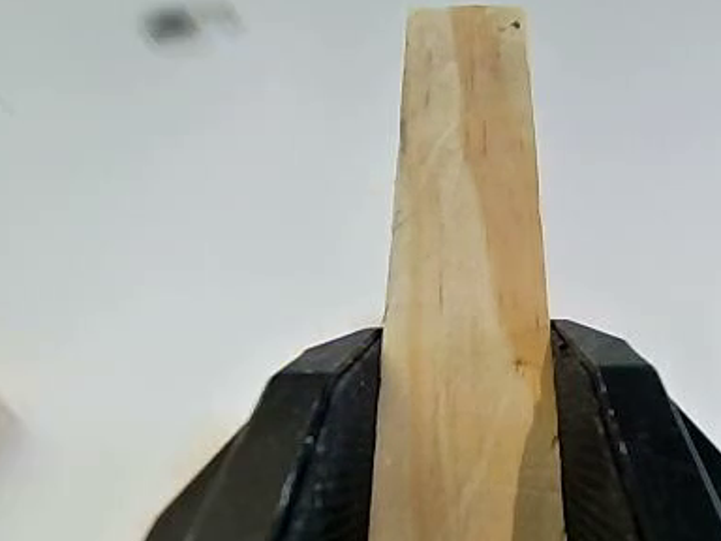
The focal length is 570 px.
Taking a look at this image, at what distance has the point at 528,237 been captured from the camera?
10.3cm

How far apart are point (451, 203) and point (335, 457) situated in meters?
0.058

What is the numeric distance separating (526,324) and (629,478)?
1.62 inches

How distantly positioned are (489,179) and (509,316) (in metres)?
0.031

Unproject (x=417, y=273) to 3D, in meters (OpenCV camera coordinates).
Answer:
(0.011, 0.001, 0.103)

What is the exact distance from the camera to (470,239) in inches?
4.14

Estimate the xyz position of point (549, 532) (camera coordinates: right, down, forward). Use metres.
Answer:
(0.026, 0.037, 0.075)

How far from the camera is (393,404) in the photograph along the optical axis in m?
0.091

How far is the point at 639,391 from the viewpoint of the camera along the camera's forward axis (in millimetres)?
64

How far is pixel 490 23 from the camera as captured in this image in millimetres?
134

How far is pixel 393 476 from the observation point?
8.4 cm

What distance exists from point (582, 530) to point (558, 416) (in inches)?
0.80

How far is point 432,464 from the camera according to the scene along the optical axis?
0.084 meters

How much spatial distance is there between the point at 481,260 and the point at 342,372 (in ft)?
0.124

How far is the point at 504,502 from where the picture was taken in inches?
3.09

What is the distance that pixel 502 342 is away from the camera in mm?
92

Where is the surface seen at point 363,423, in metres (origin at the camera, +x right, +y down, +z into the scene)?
(0.000, 0.023, 0.085)

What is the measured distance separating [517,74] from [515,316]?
0.060 m
